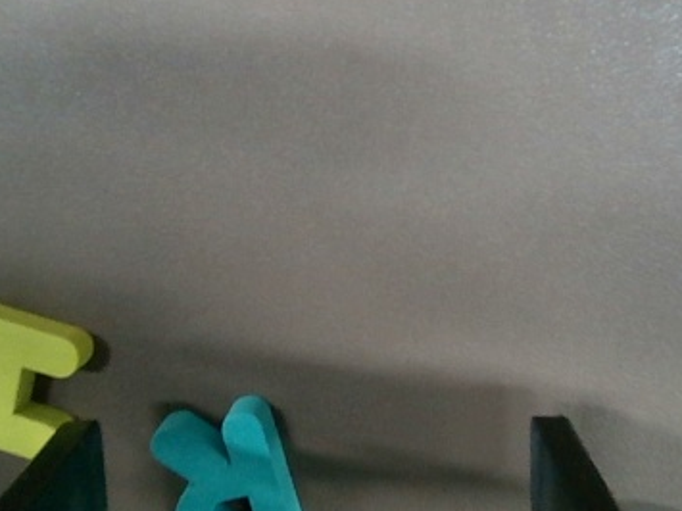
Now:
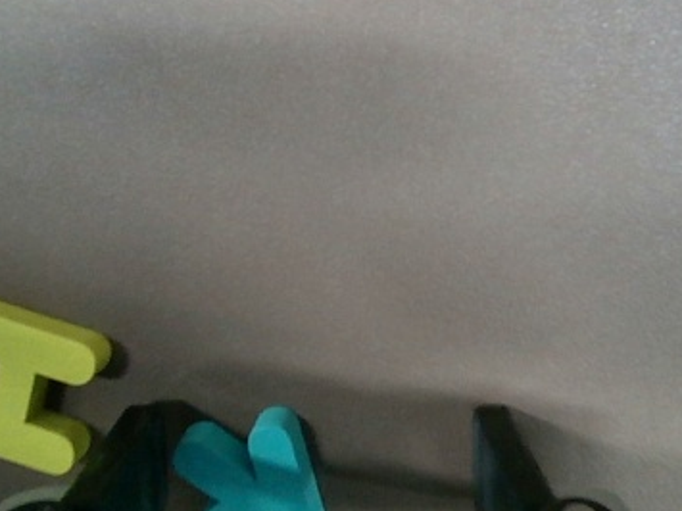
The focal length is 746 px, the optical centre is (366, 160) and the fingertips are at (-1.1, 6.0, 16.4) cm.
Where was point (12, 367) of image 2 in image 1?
[0, 362]
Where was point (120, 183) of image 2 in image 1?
[99, 188]
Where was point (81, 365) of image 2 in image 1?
[65, 360]
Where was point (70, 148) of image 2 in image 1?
[51, 156]
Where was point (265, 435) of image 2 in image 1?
[238, 423]
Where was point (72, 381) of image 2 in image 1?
[56, 374]
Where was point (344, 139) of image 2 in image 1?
[308, 144]
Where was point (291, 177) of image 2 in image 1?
[259, 181]
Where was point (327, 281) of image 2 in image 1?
[296, 276]
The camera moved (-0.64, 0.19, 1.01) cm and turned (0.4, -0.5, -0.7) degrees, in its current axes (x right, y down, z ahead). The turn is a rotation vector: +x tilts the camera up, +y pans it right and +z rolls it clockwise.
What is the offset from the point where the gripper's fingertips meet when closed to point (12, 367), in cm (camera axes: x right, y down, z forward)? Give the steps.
Same point in image 1: (0, 362)
Lens distortion: small
Corrected for the turn = (0, 362) rotated by (-0.4, 0.5, 0.7) degrees = (5, 362)
Parallax in x = 5 - 12 = -7 px, too small to triangulate
Depth by eye: about 14.6 cm
Right of the camera = (x - centre x) * depth / focal length = (12 - 366) * 14.6 / 746 = -6.9 cm
Down from the camera = (y - centre y) * depth / focal length = (367 - 160) * 14.6 / 746 = 4.1 cm
Offset = (right, down, depth) - fingertips = (-6.9, 4.1, 14.6) - (-1.1, 6.0, 16.4) = (-5.8, -1.9, -1.8) cm
Between the fingers? no
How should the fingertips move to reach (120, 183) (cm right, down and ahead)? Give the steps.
Same point in image 1: (99, 188)
Lens distortion: small
Corrected for the turn = (99, 188) rotated by (-0.4, 0.5, 0.7) degrees = (106, 190)
Parallax in x = 106 - 120 = -14 px
Pixels from centre = 106 - 366 = -260 px
Depth = (focal length * move right - pixels from centre * move ahead) / parallax = (746 * (-0.64) - (-260) * 1.01) / (-14) = (-477.44 - (-262.6)) / (-14) = -214.84 / (-14) = 15.3 cm
Right of the camera = (x - centre x) * depth / focal length = (120 - 366) * 15.3 / 746 = -5.0 cm
Down from the camera = (y - centre y) * depth / focal length = (183 - 160) * 15.3 / 746 = 0.5 cm
Offset = (right, down, depth) - fingertips = (-5.0, 0.5, 15.3) - (-1.1, 6.0, 16.4) = (-3.9, -5.5, -1.1) cm
Between the fingers? no
